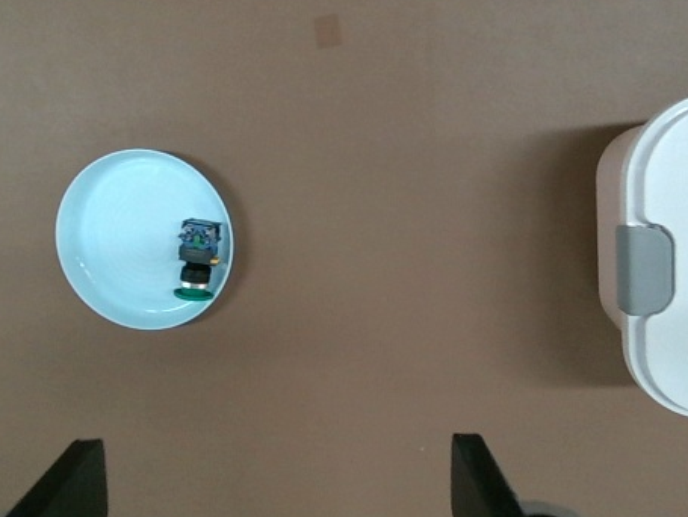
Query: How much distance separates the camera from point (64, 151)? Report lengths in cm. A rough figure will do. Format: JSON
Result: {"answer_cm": 58}
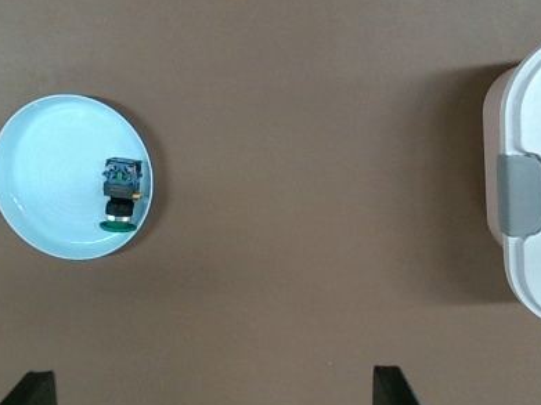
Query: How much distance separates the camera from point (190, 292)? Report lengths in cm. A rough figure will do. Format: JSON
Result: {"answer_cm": 62}
